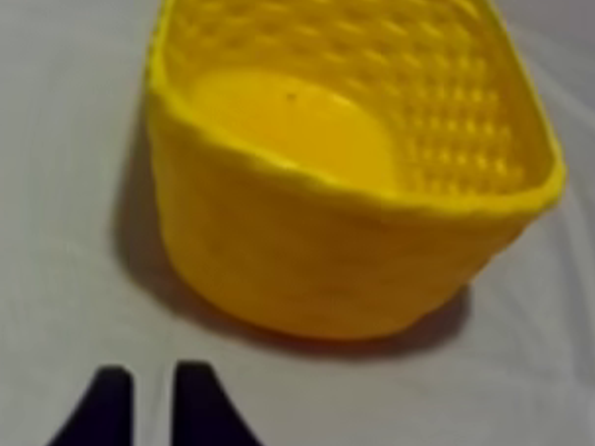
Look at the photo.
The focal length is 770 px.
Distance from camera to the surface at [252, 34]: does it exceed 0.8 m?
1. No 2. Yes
1.
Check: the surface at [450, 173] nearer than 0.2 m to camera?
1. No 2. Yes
1.
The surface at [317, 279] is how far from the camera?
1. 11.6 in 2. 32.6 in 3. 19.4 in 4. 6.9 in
1.
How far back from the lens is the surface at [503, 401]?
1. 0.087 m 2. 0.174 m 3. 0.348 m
3.
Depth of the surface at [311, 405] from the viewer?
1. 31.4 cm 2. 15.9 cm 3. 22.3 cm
1.
